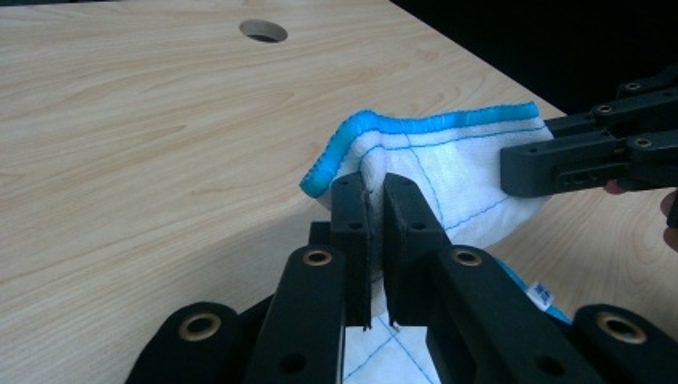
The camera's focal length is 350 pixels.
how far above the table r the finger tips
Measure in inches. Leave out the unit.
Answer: 4
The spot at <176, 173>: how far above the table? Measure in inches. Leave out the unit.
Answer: 0
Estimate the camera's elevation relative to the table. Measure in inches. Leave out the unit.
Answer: 7
